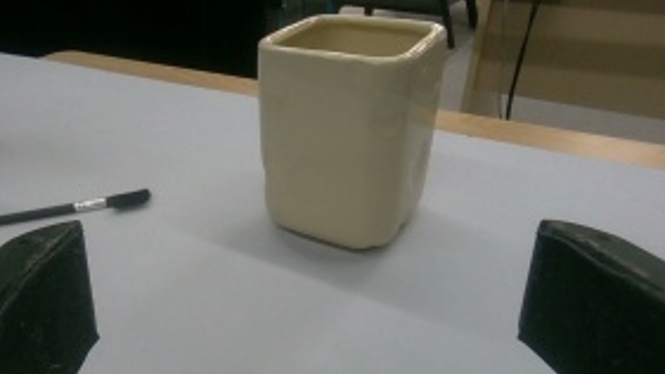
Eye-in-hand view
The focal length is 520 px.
**what is distance of the cup to the camera
(Unit: cm) A rough figure will do. Use a full sentence.**
The distance from the camera to the cup is 25 cm.

**To grasp the cup, what opening width is needed? (Unit: cm) A rough figure will do. Use a full sentence.**
To grasp the cup, the gripper must open about 10 cm.

**What's the distance between the brush seen at (x=13, y=221) and the cup seen at (x=351, y=124)? (Unit: cm) A rough figure will do. Use a full sentence.**
As the crow flies, the brush to the cup is 23 cm.

